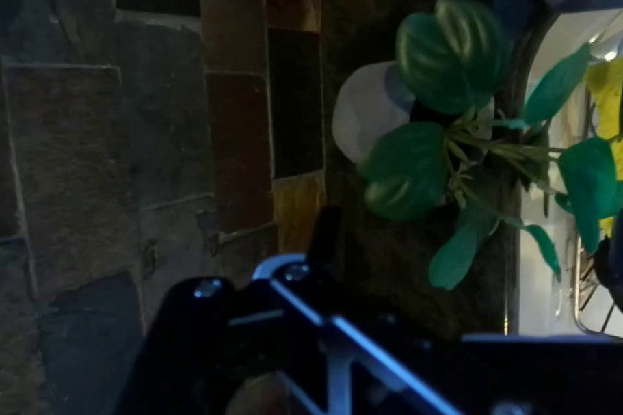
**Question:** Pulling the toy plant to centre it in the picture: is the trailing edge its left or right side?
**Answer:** right

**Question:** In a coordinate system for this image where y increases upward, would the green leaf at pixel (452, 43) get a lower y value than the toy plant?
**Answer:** no

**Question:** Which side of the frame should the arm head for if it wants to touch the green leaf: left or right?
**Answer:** right

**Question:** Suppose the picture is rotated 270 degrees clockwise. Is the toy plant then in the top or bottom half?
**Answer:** top

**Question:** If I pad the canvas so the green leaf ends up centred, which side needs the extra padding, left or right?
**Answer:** right

